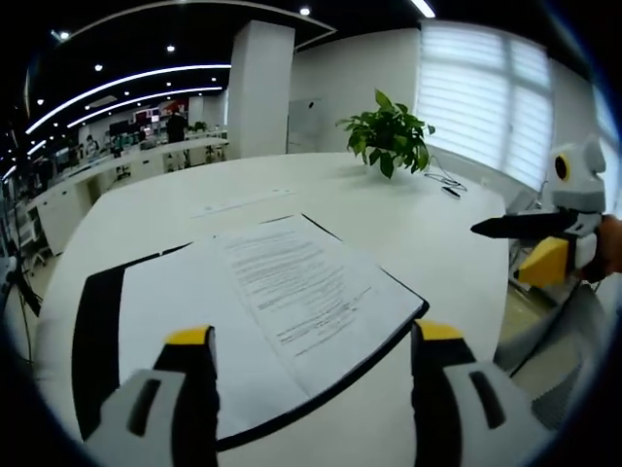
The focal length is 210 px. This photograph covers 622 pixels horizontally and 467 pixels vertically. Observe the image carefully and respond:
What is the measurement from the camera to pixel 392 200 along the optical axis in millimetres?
582

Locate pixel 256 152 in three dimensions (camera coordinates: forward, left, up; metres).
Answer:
(2.618, 0.800, 1.129)

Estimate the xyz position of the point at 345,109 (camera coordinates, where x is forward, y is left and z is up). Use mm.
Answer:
(2625, -477, 1845)

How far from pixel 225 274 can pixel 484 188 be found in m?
1.786

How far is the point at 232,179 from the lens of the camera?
66.3 centimetres

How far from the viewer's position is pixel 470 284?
0.273 meters

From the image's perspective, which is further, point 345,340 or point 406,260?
point 406,260

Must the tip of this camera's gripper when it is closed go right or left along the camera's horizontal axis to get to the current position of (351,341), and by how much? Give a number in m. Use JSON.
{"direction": "right", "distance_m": 0.035}

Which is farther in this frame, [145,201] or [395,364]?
[145,201]

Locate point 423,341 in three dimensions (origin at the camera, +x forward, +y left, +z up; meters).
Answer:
(0.079, -0.053, -0.053)

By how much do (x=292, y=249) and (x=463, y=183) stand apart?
1.394 metres

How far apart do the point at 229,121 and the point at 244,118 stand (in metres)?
0.434

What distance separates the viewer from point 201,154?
3.901 m

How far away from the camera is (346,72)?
7.805 ft

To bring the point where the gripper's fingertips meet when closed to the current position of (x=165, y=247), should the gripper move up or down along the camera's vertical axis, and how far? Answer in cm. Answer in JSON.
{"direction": "up", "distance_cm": 3.3}

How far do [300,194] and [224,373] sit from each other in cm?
48.3

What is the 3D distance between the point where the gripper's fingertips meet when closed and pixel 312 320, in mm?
97

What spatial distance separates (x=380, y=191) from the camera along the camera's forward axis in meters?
0.651

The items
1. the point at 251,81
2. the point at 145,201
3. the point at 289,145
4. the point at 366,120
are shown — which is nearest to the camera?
the point at 145,201

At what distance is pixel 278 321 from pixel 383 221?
343mm

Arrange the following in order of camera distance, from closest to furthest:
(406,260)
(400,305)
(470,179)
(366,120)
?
(400,305) < (406,260) < (366,120) < (470,179)

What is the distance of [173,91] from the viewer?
4.037 metres

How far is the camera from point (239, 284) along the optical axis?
0.242 meters

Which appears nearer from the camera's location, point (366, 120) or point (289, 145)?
point (366, 120)

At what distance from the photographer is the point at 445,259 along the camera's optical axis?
13.21 inches

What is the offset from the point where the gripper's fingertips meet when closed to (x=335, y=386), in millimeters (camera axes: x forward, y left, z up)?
(34, -17, -83)

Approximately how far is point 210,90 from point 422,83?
648.4cm
